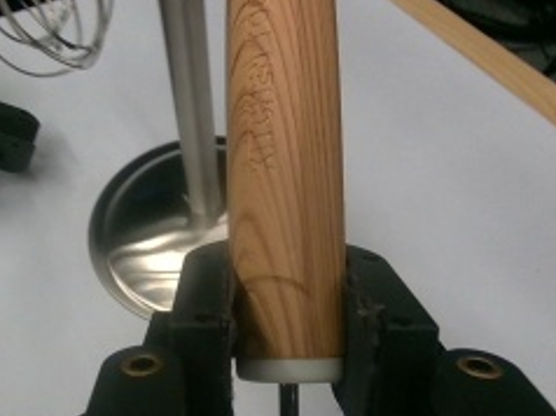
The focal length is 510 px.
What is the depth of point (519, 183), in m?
0.327
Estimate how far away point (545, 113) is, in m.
0.382
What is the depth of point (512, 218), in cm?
31.3
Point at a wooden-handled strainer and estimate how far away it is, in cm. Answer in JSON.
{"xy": [286, 183], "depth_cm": 9.4}
